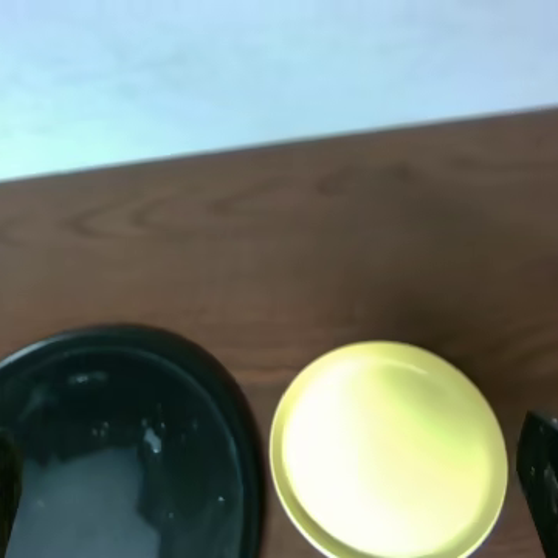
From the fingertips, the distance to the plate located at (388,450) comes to 36.6 cm.
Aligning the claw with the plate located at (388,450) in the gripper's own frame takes 11.2 cm right and 23.9 cm down.
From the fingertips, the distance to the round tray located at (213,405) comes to 39.4 cm.
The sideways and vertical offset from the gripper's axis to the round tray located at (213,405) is 4.1 cm left and 23.7 cm down.
